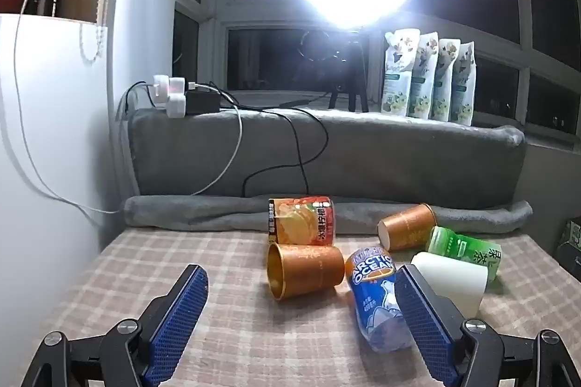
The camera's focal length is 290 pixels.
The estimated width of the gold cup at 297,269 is 0.06 m.
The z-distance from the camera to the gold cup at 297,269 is 0.31 m.
